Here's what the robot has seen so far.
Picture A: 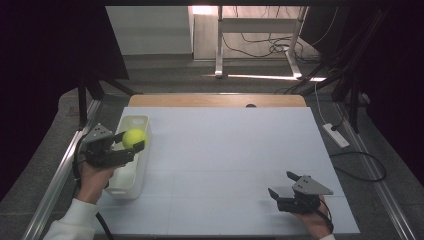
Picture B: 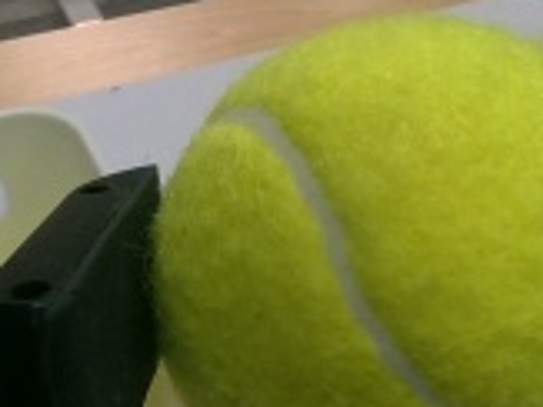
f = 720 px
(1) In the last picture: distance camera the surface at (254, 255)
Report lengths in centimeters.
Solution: Around 8.4 cm.
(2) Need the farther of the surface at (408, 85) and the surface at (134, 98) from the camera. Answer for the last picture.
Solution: The surface at (134, 98).
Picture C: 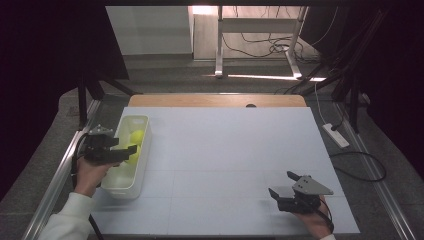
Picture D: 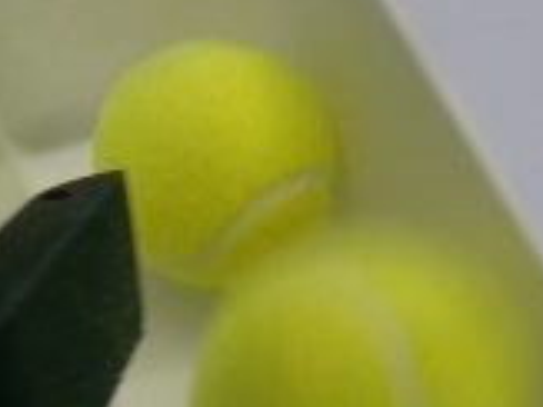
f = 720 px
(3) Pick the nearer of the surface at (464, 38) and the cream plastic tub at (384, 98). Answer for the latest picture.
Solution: The cream plastic tub at (384, 98).
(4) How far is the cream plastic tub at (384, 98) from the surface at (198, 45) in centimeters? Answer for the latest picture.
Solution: Around 5.3 cm.
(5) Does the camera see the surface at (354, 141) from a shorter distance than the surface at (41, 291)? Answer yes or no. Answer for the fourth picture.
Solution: No.
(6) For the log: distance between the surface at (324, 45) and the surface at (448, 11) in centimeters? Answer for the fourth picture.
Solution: Around 12.0 cm.
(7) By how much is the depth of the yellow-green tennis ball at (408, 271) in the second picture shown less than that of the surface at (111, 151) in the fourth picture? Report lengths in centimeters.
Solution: 11.1 cm.
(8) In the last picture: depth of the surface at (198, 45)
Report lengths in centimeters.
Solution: Around 19.3 cm.
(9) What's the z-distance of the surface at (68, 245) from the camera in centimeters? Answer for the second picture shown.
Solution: Around 8.9 cm.
